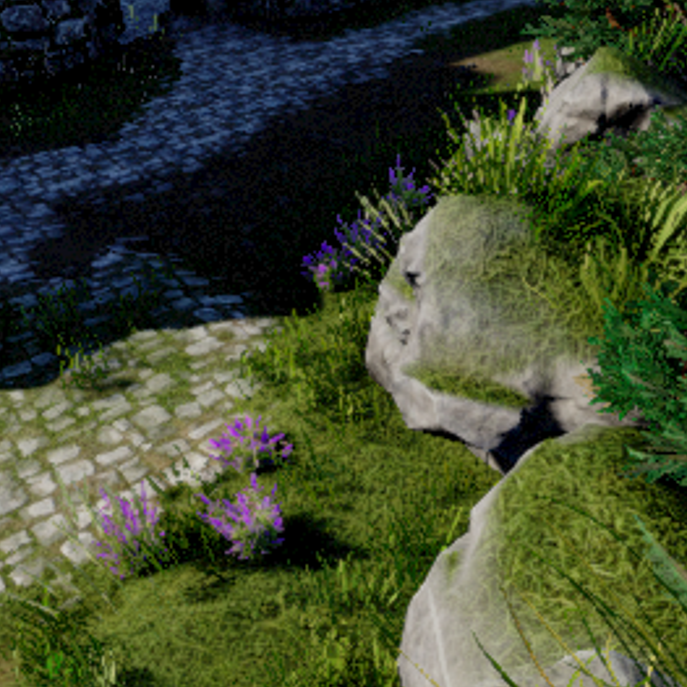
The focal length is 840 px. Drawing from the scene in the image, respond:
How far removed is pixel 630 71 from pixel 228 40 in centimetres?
1476

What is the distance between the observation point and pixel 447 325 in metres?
5.97

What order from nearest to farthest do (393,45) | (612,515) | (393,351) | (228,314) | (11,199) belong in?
(612,515) → (393,351) → (228,314) → (11,199) → (393,45)

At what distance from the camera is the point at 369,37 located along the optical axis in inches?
830

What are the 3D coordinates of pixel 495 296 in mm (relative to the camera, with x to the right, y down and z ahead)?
(1051, -285, 6055)

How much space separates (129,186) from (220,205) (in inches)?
71.7

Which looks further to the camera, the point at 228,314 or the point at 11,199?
the point at 11,199

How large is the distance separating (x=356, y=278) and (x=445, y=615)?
7038 mm

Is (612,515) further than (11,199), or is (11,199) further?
(11,199)

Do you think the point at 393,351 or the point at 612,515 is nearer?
the point at 612,515

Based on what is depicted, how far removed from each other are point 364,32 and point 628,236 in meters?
16.6

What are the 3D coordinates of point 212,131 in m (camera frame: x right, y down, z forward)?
(-2.49, -3.82, 16.23)

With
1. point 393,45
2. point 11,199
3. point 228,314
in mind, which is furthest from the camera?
point 393,45

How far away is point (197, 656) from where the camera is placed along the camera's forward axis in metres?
5.42

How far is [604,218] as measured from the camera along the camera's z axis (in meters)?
5.93

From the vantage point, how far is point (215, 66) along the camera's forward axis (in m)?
19.9

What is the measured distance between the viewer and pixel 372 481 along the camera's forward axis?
679 centimetres

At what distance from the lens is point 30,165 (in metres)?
15.5

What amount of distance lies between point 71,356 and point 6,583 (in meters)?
3.22

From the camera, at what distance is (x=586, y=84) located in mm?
8969

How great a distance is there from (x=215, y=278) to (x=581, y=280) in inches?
248

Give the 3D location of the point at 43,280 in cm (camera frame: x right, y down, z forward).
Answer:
(-400, -76, 1108)

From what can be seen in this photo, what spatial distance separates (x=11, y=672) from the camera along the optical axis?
5.85 m
